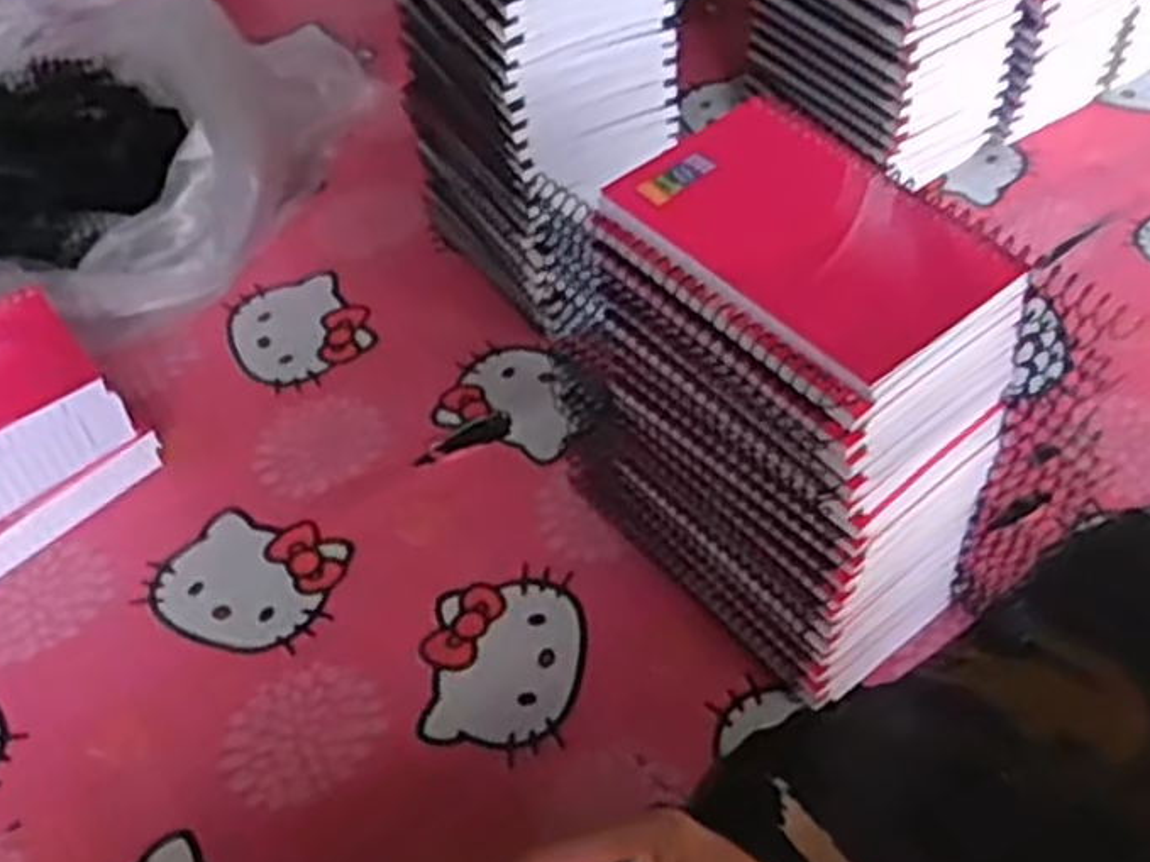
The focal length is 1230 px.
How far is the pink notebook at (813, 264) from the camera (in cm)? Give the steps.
Endpoints: (604, 194), (1021, 275)
Actual span ≈ 14.4 cm
Span in the image = √((1021 - 604)² + (275 - 194)²) = 425 px
Distance from the camera = focal length · actual span / span in the image = 1230 · 14.4 / 425 = 41.7 cm
